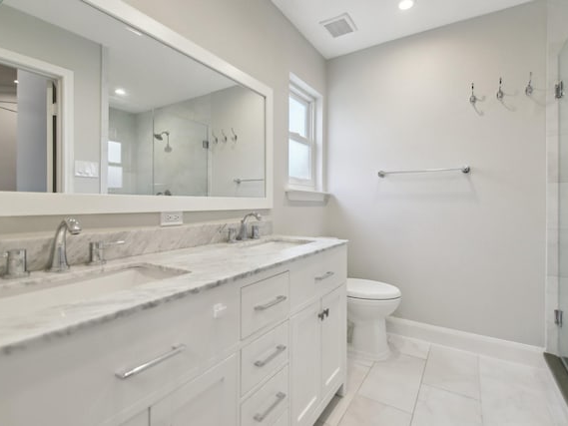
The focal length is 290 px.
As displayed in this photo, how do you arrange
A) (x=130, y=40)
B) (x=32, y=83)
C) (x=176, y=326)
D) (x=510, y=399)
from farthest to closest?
(x=510, y=399) > (x=130, y=40) > (x=32, y=83) > (x=176, y=326)

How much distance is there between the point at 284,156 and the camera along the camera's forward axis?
2084mm

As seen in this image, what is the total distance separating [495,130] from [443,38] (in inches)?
31.3

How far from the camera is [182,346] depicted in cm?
71

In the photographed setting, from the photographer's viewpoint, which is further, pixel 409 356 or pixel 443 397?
pixel 409 356

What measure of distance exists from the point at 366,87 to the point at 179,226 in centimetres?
198

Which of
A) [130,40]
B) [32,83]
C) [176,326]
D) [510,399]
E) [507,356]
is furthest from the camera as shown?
[507,356]

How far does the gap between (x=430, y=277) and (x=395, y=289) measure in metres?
0.41

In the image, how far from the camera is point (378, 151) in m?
2.41

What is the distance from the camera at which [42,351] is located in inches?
18.8

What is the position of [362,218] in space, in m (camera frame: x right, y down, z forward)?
(0.68, 0.05, 2.49)

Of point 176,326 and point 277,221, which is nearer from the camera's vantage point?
point 176,326

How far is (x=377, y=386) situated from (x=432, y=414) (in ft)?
1.02

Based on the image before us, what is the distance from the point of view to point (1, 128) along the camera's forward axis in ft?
2.81

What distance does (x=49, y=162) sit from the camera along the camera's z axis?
0.95 m

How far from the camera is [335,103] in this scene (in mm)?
2632

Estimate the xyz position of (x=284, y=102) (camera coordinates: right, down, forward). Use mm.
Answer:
(10, -790, 2078)

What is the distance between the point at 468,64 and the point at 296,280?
205 cm

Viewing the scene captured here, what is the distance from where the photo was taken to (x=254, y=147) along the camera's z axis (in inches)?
71.9

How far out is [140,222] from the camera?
1.21 m

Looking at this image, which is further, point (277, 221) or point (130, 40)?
point (277, 221)

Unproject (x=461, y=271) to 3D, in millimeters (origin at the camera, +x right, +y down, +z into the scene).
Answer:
(1299, 430, 2099)

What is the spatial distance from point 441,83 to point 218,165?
1778 millimetres
